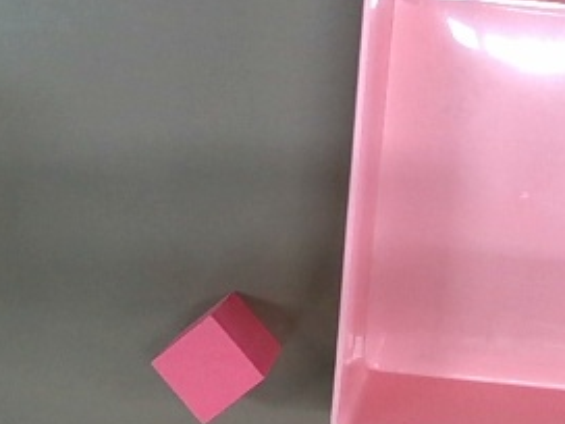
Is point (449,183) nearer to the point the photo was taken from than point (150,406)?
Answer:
Yes
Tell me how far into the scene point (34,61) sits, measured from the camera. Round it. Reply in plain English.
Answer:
Seen from the camera, point (34,61) lies at a depth of 26 inches.
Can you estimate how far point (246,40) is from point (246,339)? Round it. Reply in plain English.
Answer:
Straight-line distance, point (246,339) to point (246,40): 9 inches.
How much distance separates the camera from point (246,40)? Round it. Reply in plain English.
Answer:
From where the picture was taken, point (246,40) is about 24 inches away.
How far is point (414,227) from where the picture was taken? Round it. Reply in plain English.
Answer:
The distance between the lens and point (414,227) is 24 inches.
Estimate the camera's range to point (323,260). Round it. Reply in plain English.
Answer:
Point (323,260) sits 25 inches from the camera.
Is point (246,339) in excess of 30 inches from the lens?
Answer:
No
